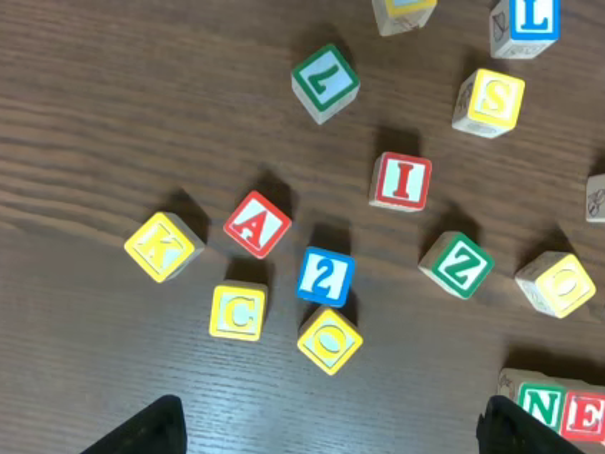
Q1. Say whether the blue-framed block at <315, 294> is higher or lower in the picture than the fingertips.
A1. Higher.

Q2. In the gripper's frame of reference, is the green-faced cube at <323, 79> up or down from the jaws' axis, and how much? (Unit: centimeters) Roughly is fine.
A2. 5cm up.

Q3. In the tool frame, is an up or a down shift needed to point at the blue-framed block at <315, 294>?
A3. Down.

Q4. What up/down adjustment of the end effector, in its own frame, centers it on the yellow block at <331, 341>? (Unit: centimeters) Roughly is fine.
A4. 9cm down.

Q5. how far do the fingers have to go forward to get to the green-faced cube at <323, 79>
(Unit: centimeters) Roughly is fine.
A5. 21cm.

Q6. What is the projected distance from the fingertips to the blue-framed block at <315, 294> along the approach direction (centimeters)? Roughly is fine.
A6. 17cm.

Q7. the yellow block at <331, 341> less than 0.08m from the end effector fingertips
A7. Nope.

